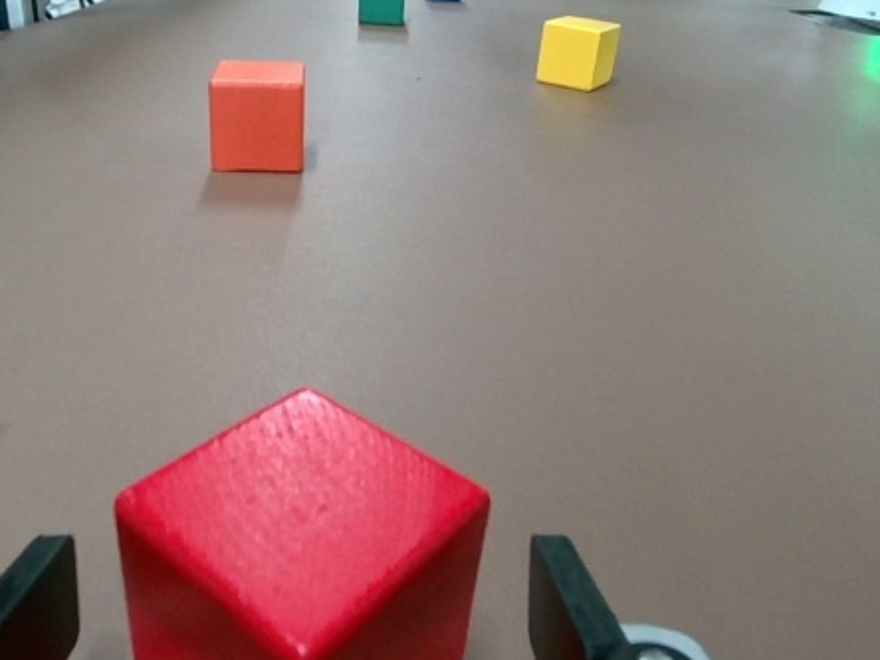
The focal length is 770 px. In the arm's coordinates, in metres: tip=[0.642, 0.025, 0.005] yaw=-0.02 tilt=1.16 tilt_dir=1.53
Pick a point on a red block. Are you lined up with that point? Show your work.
Red block: at (302, 573)
Going straight down, the gripper lands at: (304, 554)
Gap right in the image: about 0.002 m
Gap up in the image: about -0.035 m
Image right, in the arm's axes = (cos(yaw), sin(yaw)) = (cos(-0.02), sin(-0.02)) = (1.000, -0.020)
Image up, in the arm's axes = (-sin(yaw), cos(yaw)) = (0.020, 1.000)
Move = gap right * image right + gap up * image up = 0.002 * (1.000, -0.020) + (-0.035) * (0.020, 1.000) = (0.001, -0.035) m
Target = tip + move = (0.642, 0.025) + (0.001, -0.035) = (0.643, -0.010) m
Length of the move = sqrt(0.001^2 + (-0.035)^2) = 0.035 m
Lined up (within 0.02 m)? 0.035 >= 0.02, so no
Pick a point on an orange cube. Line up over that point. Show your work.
Orange cube: at (258, 111)
Going straight down, the gripper lands at: (304, 554)
Gap right in the image: about -0.038 m
Gap up in the image: about 0.276 m
Image right, in the arm's axes = (cos(yaw), sin(yaw)) = (cos(-0.02), sin(-0.02)) = (1.000, -0.020)
Image up, in the arm's axes = (-sin(yaw), cos(yaw)) = (0.020, 1.000)
Move = gap right * image right + gap up * image up = -0.038 * (1.000, -0.020) + 0.276 * (0.020, 1.000) = (-0.032, 0.277) m
Target = tip + move = (0.642, 0.025) + (-0.032, 0.277) = (0.610, 0.302) m
Length of the move = sqrt((-0.032)^2 + 0.277^2) = 0.279 m
Lined up already (within 0.02 m)? 0.279 >= 0.02, so no
